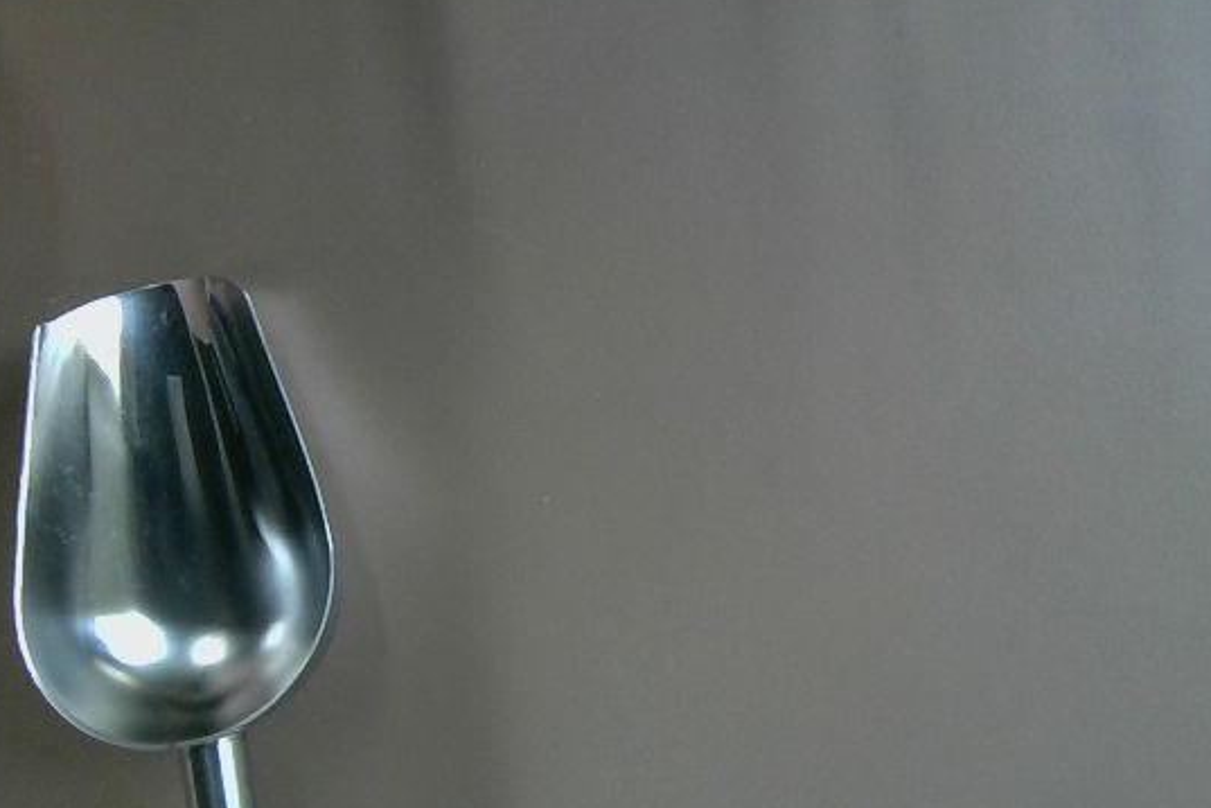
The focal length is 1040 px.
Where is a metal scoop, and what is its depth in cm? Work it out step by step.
Pixel: (172, 572)
Endpoints: (15, 617), (323, 634)
Size in pixels = √((323 - 15)² + (634 - 617)²) = 308 px
True size ≈ 9.3 cm
Depth = focal length × true size / size in pixels = 1040 × 9.3 / 308 = 31.4 cm
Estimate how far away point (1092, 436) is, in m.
0.360
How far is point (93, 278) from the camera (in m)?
0.349
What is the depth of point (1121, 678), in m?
0.363
